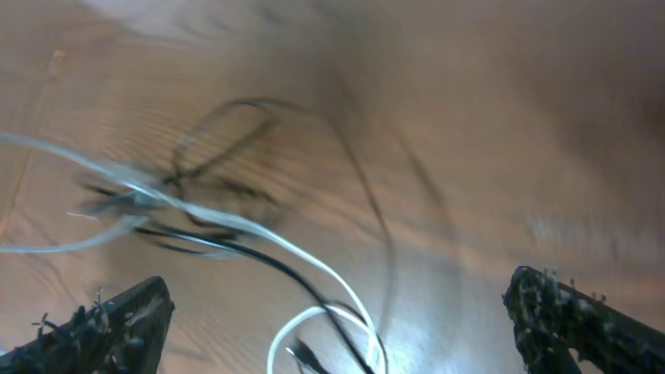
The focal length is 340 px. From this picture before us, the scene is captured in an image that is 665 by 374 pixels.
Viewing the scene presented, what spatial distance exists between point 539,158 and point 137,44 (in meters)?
0.68

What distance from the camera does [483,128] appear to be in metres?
0.27

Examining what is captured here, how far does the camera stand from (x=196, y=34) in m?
0.52

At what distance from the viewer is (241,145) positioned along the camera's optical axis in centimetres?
41.6

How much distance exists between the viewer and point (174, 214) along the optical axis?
0.46 meters

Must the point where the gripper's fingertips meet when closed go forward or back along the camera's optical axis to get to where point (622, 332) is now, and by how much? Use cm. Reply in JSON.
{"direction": "back", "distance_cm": 3.5}

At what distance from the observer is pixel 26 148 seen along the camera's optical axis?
822mm

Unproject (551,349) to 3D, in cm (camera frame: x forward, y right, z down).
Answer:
(8.1, 5.4, 4.0)

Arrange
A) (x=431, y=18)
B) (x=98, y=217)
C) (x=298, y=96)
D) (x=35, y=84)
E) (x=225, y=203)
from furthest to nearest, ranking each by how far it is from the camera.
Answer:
(x=35, y=84), (x=98, y=217), (x=225, y=203), (x=298, y=96), (x=431, y=18)

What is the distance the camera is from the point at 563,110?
24.2 centimetres

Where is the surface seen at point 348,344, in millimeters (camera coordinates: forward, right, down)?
(294, 17, 139)

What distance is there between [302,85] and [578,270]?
0.30 meters

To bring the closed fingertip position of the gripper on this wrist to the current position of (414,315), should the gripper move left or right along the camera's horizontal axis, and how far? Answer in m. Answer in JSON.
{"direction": "right", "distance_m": 0.068}

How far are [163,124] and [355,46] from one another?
0.34 metres

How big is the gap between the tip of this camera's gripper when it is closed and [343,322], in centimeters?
22.4

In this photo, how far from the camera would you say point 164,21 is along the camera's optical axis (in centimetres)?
58.6

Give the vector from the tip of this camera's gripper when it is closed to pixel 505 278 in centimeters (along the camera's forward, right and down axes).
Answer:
(14.6, 12.7, 3.2)

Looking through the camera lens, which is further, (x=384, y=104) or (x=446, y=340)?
(x=384, y=104)

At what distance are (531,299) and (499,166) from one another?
195 millimetres

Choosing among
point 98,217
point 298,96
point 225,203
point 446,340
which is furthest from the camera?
point 98,217

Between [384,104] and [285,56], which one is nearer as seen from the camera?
[384,104]

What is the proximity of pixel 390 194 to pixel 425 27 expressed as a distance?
0.16 metres

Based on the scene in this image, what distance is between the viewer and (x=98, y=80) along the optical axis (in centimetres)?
68.8

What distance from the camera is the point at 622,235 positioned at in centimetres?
21.2

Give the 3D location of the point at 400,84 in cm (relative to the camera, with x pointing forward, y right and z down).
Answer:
(31.6, 6.7, -9.5)

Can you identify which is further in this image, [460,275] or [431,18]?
[431,18]
